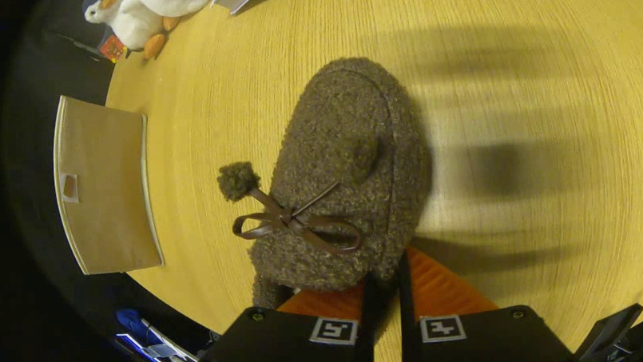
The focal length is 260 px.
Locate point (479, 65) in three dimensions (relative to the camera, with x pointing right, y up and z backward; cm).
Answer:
(10.7, 9.2, -14.1)

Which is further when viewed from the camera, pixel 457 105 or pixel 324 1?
pixel 324 1

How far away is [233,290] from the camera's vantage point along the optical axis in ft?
0.938

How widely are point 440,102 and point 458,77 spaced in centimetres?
2.5

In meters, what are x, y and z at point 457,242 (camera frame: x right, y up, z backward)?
(0.092, -0.053, -0.163)

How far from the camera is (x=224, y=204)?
0.265 m

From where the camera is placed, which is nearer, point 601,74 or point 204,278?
point 601,74

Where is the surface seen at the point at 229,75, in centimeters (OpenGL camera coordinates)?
(-10.6, 12.3, -25.1)

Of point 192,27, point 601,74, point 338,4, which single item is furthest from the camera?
point 192,27

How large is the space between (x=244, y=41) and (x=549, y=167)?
314 mm

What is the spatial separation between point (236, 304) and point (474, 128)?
1.114ft

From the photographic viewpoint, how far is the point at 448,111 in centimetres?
15.7

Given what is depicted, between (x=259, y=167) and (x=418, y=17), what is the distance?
199 millimetres

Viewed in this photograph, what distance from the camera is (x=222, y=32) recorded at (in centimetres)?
26.1

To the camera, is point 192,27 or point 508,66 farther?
point 192,27

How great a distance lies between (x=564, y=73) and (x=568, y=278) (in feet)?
0.604

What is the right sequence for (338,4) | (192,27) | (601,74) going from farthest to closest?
(192,27), (338,4), (601,74)

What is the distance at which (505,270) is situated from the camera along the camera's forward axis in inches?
5.79

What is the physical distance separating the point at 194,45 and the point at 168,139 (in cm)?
15.1

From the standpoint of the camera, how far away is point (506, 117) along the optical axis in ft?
0.452

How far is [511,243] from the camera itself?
14.4 cm

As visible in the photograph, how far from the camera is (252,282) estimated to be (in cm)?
26.4

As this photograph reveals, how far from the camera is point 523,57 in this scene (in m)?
0.123
